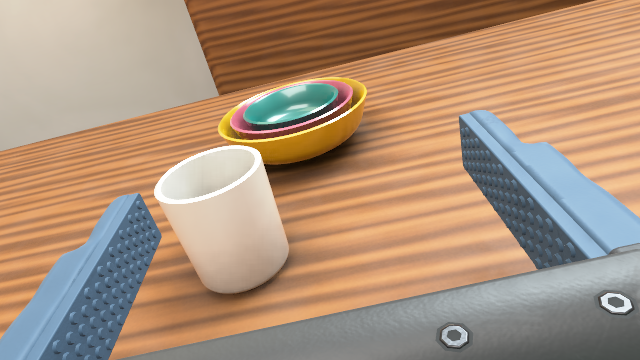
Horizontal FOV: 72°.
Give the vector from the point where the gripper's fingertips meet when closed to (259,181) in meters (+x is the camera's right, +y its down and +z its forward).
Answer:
(-0.030, 0.001, 0.108)

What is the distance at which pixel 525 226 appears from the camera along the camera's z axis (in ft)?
0.35

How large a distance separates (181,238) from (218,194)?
1.77 inches

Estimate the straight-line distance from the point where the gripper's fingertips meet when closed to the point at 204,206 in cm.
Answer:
10.8

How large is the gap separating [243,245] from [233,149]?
0.07m

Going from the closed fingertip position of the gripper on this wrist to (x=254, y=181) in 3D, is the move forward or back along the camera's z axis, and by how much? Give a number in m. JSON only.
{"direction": "forward", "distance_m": 0.104}

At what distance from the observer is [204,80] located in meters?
1.04

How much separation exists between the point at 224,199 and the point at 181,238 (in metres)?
0.04

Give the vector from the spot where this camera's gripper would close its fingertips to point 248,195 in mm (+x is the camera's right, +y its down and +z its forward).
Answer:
(-35, 9, 101)

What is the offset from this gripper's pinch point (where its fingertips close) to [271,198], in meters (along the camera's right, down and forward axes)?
(-0.024, 0.012, 0.124)

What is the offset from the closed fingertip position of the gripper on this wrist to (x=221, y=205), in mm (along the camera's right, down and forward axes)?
(-49, 15, 92)

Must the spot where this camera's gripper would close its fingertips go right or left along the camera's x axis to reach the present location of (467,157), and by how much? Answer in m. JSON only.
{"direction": "right", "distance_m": 0.054}

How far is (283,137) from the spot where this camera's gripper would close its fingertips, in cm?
21.8

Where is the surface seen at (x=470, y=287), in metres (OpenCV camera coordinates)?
(0.022, 0.016, 0.064)

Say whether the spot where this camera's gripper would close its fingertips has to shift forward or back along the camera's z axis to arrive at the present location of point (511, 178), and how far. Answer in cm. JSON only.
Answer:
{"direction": "back", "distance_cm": 4.3}

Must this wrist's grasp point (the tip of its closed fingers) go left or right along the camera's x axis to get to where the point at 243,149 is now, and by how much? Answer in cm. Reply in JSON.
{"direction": "left", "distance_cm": 4.4}

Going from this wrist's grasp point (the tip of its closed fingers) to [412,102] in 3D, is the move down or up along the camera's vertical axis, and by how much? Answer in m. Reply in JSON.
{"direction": "up", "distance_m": 0.085}

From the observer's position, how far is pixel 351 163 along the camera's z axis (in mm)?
396

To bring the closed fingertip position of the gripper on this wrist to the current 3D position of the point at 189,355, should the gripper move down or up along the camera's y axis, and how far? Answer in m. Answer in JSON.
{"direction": "down", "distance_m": 0.027}

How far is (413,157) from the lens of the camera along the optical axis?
37.8cm
